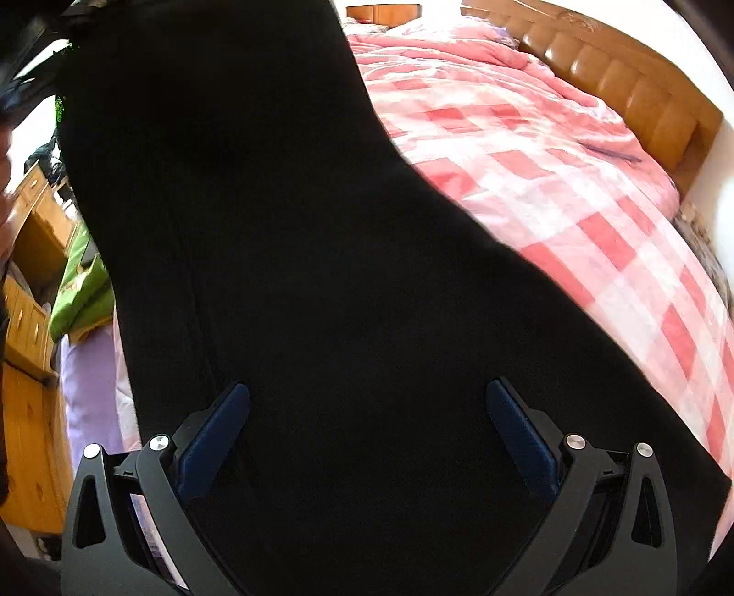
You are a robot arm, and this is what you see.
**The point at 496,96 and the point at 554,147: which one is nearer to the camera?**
the point at 554,147

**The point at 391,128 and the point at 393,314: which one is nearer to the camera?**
the point at 393,314

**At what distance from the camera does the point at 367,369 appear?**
around 4.5 in

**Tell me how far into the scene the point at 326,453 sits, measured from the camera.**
around 3.9 in

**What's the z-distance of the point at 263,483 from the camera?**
around 3.6 in

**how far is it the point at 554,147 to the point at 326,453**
around 15.7 in

